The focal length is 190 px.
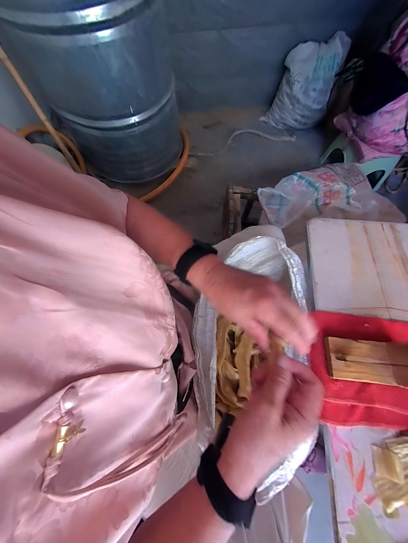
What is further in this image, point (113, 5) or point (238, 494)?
point (113, 5)

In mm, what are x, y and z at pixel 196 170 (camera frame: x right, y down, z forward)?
(-43, -590, 1125)

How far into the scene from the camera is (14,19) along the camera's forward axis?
0.507m

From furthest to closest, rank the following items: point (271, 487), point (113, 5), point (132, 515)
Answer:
point (113, 5), point (271, 487), point (132, 515)

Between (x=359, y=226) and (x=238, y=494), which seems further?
(x=359, y=226)

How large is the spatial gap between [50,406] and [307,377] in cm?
23.2

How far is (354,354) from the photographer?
0.298 m

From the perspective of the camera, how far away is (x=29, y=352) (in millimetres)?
127

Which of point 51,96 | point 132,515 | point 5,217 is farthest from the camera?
point 51,96

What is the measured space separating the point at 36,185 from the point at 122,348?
0.156m

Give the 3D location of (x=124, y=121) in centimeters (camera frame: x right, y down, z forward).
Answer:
(-31.7, -60.0, 76.8)

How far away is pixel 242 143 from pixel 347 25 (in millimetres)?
795

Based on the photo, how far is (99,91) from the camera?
663mm

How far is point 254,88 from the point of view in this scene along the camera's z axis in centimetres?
128.6

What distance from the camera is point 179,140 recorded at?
106.3 centimetres

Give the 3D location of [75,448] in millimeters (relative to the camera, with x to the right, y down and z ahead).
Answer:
(-97, 134, 146)

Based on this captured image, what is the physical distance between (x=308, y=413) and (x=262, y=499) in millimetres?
193

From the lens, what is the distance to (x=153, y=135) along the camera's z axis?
0.890 metres

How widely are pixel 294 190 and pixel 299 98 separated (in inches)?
35.99

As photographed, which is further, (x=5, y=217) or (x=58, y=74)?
(x=58, y=74)

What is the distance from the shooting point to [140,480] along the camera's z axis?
17.6cm

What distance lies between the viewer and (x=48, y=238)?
140 millimetres

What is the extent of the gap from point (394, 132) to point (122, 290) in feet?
3.623
